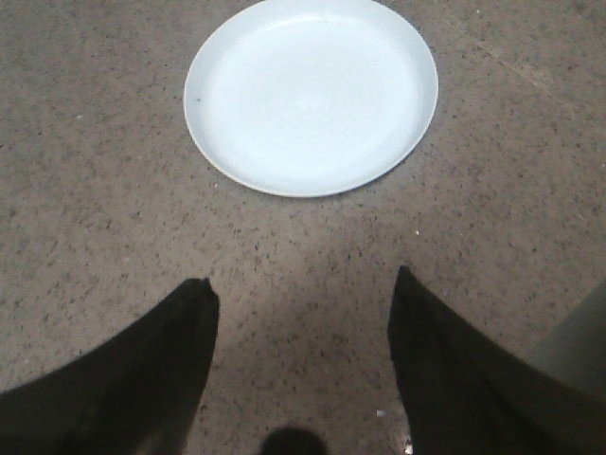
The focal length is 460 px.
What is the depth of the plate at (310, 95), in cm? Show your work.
Real span ≈ 18.3 cm
Edges: (184, 98), (436, 98)
Span in pixels = 436 - 184 = 252 px
Depth = focal length * real span / span in pixels = 460 * 18.3 / 252 = 33.4 cm
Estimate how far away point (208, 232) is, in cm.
31.8
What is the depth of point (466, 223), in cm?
30.3
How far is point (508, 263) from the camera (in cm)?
28.9
